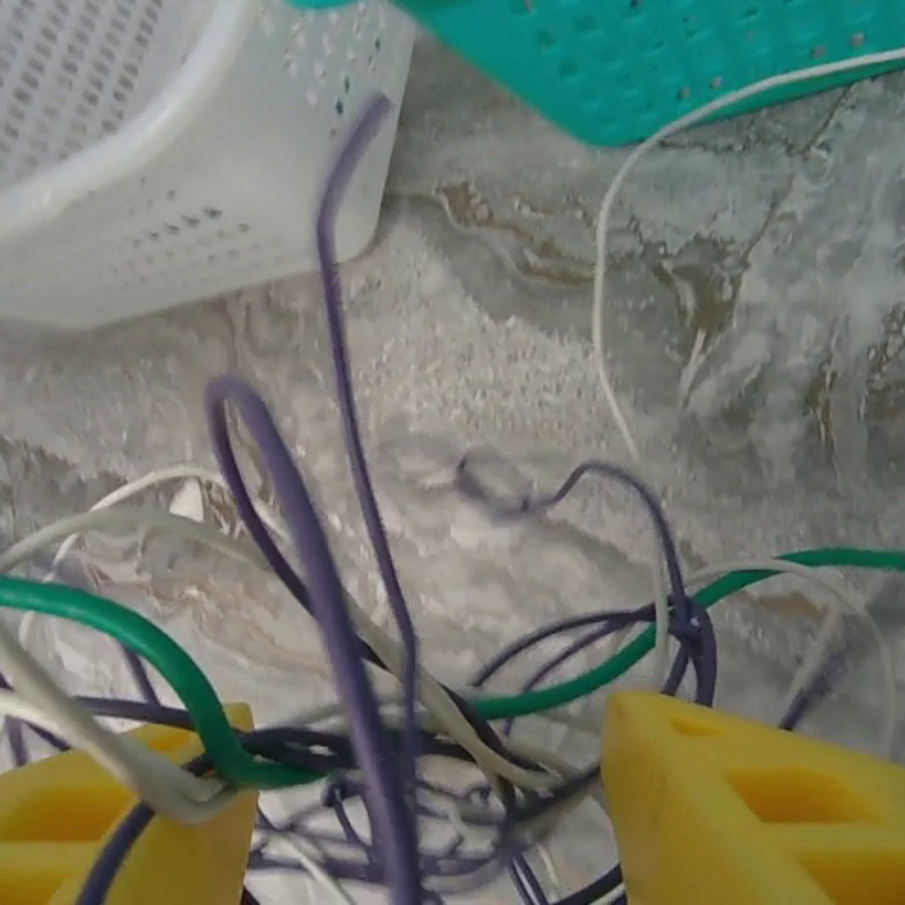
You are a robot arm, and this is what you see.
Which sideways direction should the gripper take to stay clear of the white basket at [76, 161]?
Right.
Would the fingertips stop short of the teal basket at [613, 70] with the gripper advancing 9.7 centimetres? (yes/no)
Yes.
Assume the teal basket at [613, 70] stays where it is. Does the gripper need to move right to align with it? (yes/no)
Yes.
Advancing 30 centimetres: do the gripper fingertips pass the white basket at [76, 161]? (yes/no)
Yes.
